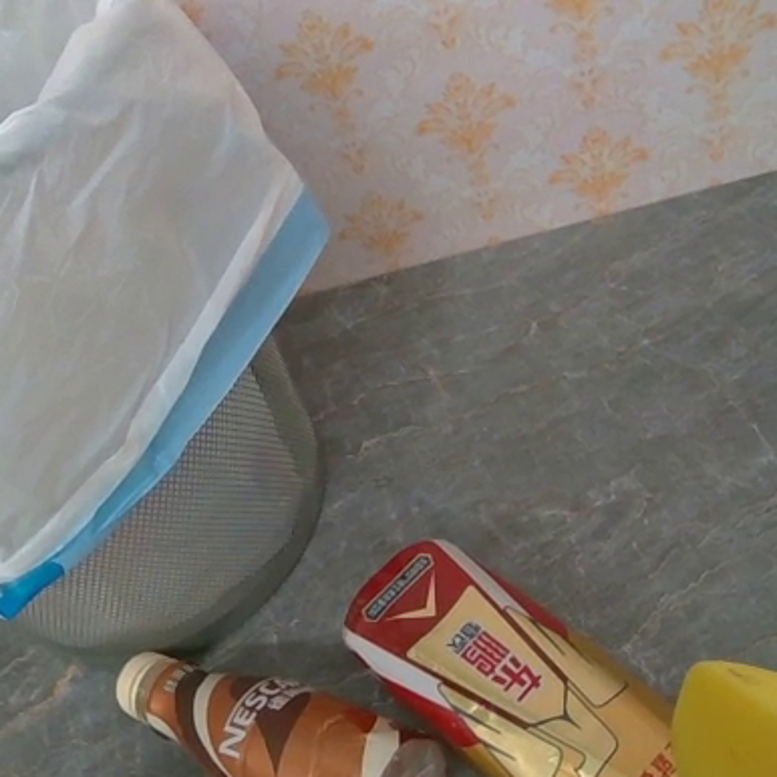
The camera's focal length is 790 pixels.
1. If a cursor moved straight across the picture from right to left, would it pass the red-gold bottle @ [516, 691] before the brown bottle @ [294, 741]?
Yes.
2. If the red-gold bottle @ [516, 691] were moved farther out on its current side of the gripper, which way would it go in the image, left or right?
Right.
